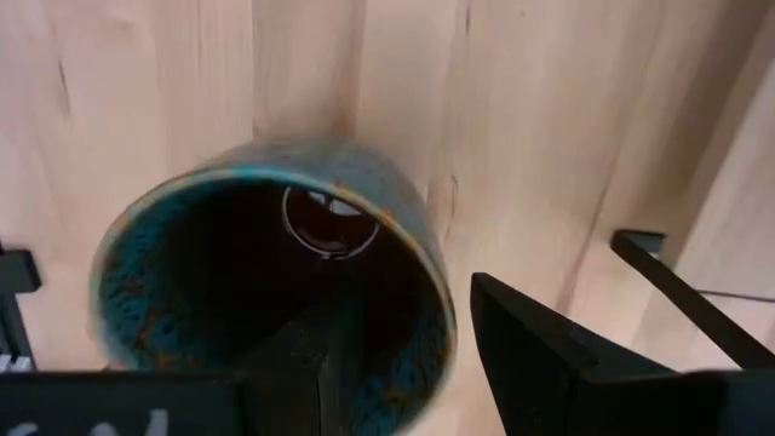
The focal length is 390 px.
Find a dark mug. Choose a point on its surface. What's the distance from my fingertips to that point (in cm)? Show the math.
Where the fingertips would meet: pixel (423, 288), depth ≈ 10.9 cm
Dark mug: pixel (273, 285), depth ≈ 19.0 cm
Ahead = object depth − fingertip depth = 19.0 − 10.9 = 8.1 cm
Right of the fingertips ≈ -6.5 cm
Down from the fingertips ≈ 1.3 cm
Straight-line distance = √(ahead² + right² + down²) = √(8.1² + (-6.5)² + 1.3²) = 10.5 cm
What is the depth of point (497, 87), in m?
0.187
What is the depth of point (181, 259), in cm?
13.7
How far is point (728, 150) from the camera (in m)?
0.152
